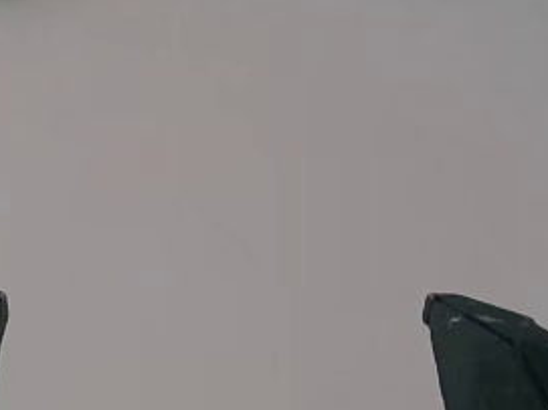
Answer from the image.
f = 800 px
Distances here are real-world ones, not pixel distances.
How far is the spot at column 369, row 207 to the spot at column 433, row 398? A rough figure will do. Say it as you would aloud. -> Seven centimetres.
Okay, the spot at column 433, row 398 versus the spot at column 239, row 223: which one's closer to the camera? -> The spot at column 433, row 398.
What's the z-distance of the spot at column 89, row 247 from the camera? A rough figure will do. Say it as you would aloud. -> Twenty-one centimetres.
Check whether the distance from the camera to the spot at column 217, row 186 is below 14 centimetres. -> No.
Let me check the distance from the spot at column 100, row 162 to the spot at column 89, row 247. A rough figure will do. Say it as you would aloud. -> Four centimetres.
Please give distance of the spot at column 265, row 190 from the spot at column 239, row 223. A rough figure will do. Say it as you would aloud. -> Two centimetres.
distance camera the spot at column 265, row 190
A rough figure will do. Say it as you would aloud. -> Twenty-four centimetres.
